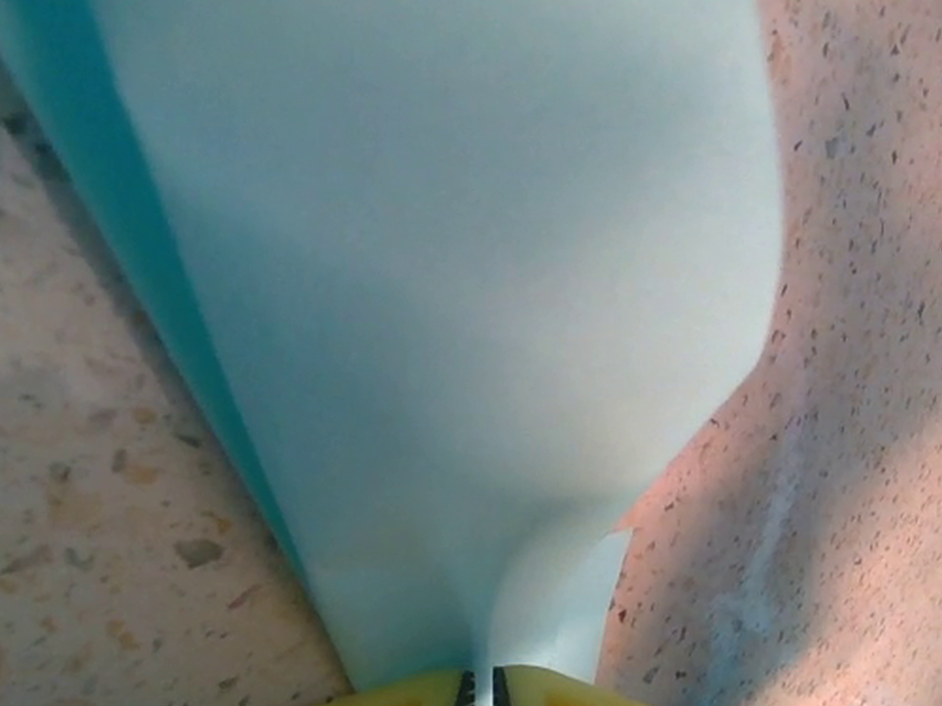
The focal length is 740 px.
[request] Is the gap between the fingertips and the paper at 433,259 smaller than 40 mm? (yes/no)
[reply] No
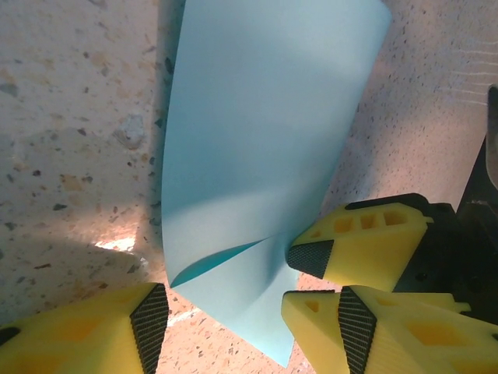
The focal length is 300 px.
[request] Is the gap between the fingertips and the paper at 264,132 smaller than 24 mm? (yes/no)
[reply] No
